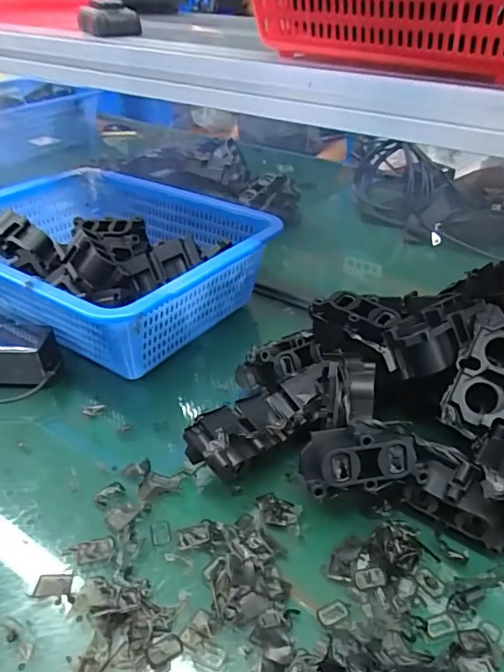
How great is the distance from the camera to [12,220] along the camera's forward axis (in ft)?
2.370

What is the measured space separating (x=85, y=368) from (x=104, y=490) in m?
0.202

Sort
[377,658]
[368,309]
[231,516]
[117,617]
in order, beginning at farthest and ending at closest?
[368,309] → [231,516] → [117,617] → [377,658]

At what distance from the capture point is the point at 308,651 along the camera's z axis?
0.323 meters

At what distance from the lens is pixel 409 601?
13.84 inches

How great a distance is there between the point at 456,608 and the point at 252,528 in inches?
6.75

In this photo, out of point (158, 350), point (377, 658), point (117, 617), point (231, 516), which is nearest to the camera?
point (377, 658)

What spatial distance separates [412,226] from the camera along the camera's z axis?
3.073 feet

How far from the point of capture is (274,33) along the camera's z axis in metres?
0.454

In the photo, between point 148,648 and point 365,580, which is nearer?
point 148,648

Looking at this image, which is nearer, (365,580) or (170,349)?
(365,580)

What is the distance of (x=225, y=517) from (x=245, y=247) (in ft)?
1.051

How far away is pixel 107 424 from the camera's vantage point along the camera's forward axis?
1.728 ft

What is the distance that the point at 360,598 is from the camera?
35.5 centimetres

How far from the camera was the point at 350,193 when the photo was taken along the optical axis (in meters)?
1.220

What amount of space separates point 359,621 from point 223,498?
0.161 m

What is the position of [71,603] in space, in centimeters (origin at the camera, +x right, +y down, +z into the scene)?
(-13.7, 20.8, 36.6)

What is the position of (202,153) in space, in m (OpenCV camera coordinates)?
(-0.093, -0.348, 1.068)

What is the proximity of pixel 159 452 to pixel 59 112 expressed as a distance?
1.195 m

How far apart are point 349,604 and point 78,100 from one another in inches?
53.52

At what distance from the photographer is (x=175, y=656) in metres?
0.324

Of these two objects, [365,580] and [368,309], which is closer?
[365,580]

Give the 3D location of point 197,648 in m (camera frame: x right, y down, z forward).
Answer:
(-0.038, 0.223, 0.330)
